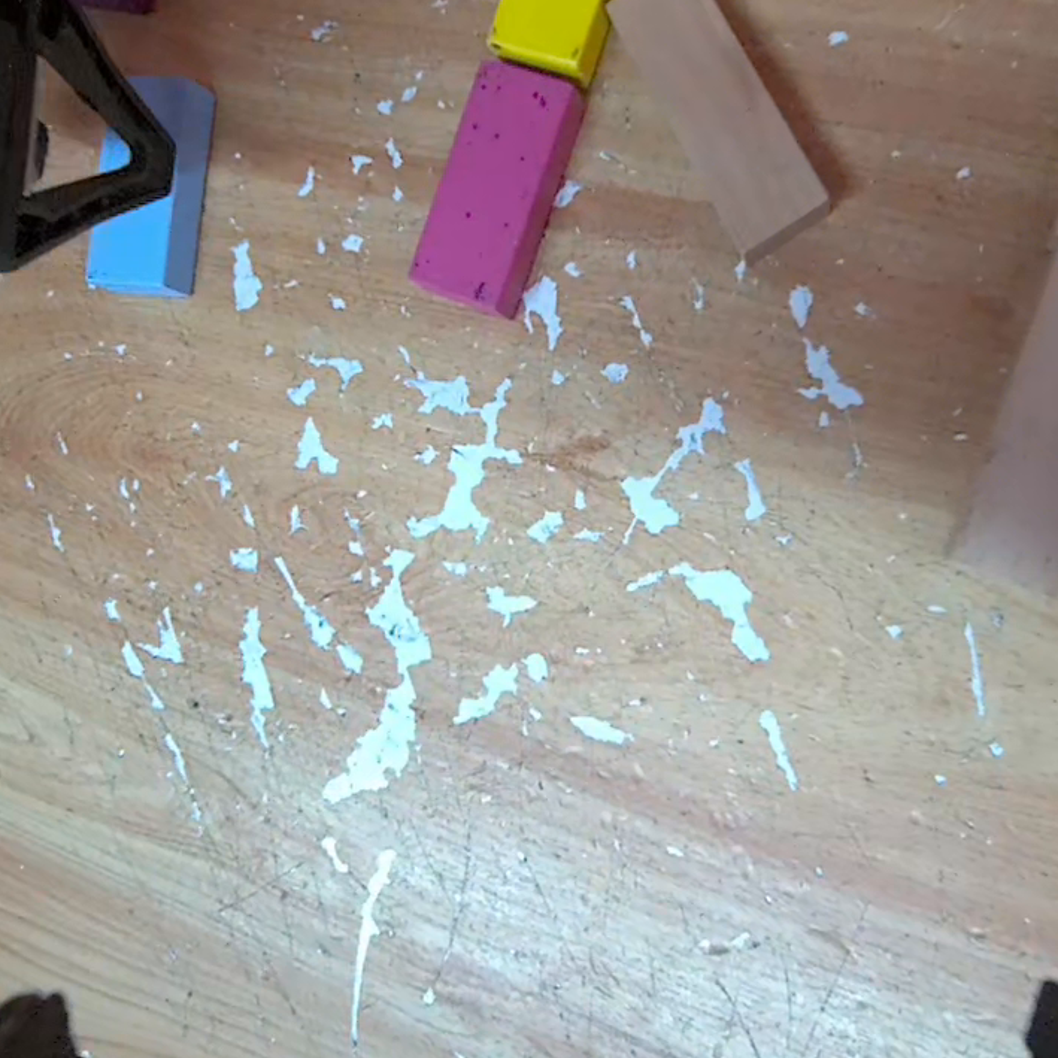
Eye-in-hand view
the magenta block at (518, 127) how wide 32 millimetres
